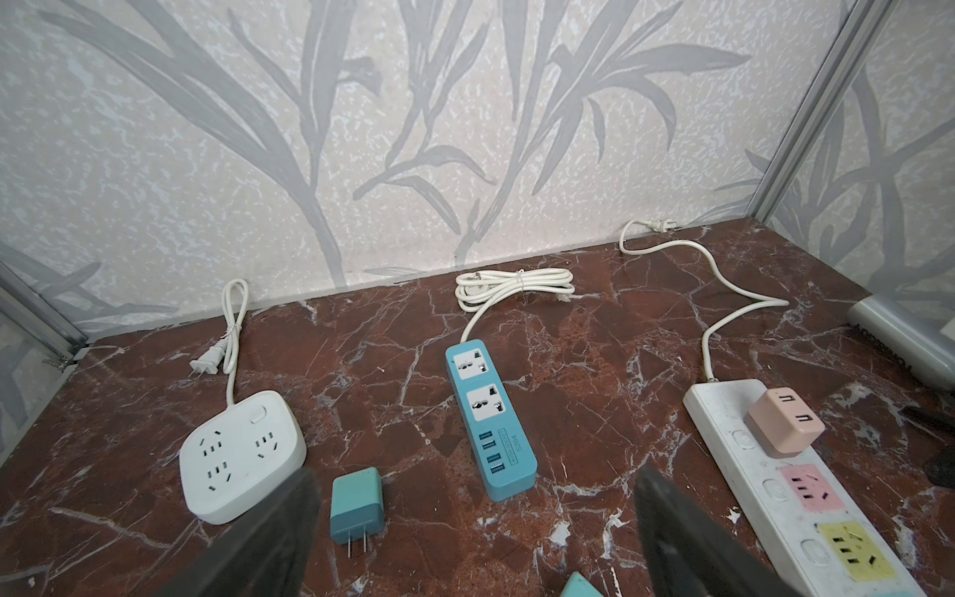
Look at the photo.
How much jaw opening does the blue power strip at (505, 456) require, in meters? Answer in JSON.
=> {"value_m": 0.050}
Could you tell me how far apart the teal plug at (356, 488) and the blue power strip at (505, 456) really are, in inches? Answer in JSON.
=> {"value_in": 5.4}
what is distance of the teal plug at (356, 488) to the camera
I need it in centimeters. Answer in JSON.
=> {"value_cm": 30.2}
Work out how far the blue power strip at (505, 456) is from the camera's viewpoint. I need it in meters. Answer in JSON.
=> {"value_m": 0.314}
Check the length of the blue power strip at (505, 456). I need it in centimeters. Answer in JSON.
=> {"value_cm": 16.0}
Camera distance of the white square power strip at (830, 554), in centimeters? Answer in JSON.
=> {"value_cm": 25.5}
